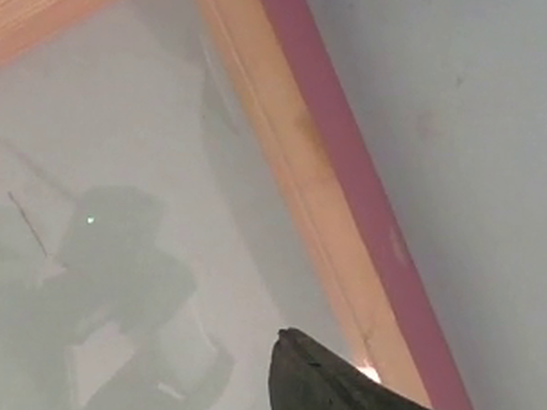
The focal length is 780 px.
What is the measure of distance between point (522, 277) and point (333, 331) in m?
0.053

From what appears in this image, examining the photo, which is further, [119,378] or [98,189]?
[119,378]

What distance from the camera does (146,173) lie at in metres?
0.227

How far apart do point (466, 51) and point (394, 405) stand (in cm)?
9.5

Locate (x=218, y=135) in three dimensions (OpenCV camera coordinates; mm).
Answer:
(-16, -18, 211)

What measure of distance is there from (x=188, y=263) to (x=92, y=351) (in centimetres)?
6.5

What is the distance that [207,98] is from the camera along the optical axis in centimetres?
20.7

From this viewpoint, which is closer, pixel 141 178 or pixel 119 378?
pixel 141 178

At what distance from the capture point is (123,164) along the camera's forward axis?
0.750 ft

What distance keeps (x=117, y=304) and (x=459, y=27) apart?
14.0 centimetres

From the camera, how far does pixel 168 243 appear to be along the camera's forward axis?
0.772ft

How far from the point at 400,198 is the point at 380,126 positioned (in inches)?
0.74

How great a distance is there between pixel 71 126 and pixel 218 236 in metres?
0.056

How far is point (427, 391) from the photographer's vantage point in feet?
0.640

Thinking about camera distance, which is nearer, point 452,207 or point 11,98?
point 452,207

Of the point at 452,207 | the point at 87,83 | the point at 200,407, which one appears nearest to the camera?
the point at 452,207

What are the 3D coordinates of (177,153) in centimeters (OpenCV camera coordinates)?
(-2.8, -1.4, 21.9)

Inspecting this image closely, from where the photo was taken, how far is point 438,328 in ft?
0.687

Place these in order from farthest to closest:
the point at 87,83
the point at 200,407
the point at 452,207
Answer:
1. the point at 200,407
2. the point at 87,83
3. the point at 452,207

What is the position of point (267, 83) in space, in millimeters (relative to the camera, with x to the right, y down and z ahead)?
(-2, -26, 172)

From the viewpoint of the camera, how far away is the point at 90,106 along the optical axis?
225 mm

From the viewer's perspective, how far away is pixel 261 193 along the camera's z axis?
214 mm

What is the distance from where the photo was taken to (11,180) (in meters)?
0.251
